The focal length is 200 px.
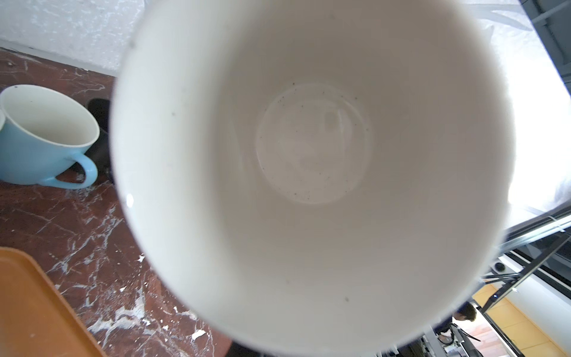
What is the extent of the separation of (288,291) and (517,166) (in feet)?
0.252

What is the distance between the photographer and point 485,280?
53.0 cm

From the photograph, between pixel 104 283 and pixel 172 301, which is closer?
pixel 104 283

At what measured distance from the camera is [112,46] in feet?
1.590

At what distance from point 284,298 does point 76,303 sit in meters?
0.341

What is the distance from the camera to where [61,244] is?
0.268 metres

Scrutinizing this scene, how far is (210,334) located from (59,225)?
0.940 feet

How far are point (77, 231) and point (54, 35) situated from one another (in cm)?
38.6

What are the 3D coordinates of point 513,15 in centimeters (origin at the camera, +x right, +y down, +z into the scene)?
(61.9, -41.1, 54.0)

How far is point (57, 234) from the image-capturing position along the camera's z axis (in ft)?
0.884

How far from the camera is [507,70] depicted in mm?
565

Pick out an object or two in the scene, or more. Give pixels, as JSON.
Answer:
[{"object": "light blue cup", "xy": [46, 139]}]

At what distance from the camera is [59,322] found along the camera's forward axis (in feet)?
0.755

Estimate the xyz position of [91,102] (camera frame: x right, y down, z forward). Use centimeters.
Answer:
(-29.2, -10.7, 30.3)

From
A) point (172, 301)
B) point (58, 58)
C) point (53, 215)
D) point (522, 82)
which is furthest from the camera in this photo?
point (522, 82)

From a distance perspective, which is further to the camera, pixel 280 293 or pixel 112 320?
pixel 112 320

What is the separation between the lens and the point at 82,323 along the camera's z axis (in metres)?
0.236

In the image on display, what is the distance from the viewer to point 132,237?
0.345 m
